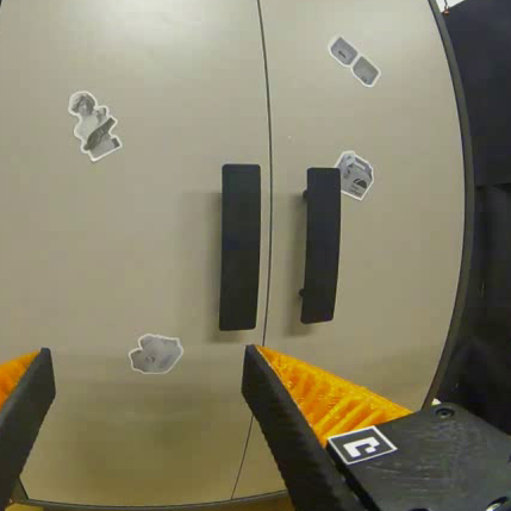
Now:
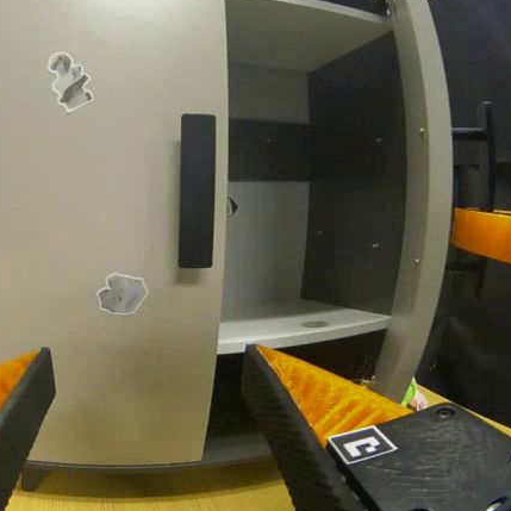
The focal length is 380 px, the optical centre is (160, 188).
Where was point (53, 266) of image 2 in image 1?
[80, 322]
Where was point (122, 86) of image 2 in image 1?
[152, 126]
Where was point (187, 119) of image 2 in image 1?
[228, 170]
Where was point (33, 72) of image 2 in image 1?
[54, 113]
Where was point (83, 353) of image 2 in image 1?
[114, 407]
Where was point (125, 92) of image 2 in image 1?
[156, 133]
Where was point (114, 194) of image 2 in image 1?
[147, 246]
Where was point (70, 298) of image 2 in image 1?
[100, 355]
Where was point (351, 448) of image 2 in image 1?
on the gripper
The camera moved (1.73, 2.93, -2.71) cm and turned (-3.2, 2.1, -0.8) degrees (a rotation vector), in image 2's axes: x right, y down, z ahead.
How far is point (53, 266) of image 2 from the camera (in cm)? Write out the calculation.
Same point in image 1: (80, 322)
Lens distortion: too large to triangulate
Estimated depth ≈ 32.0 cm
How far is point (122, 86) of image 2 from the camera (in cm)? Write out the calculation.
Same point in image 1: (152, 126)
Lens distortion: too large to triangulate
Estimated depth ≈ 32.5 cm
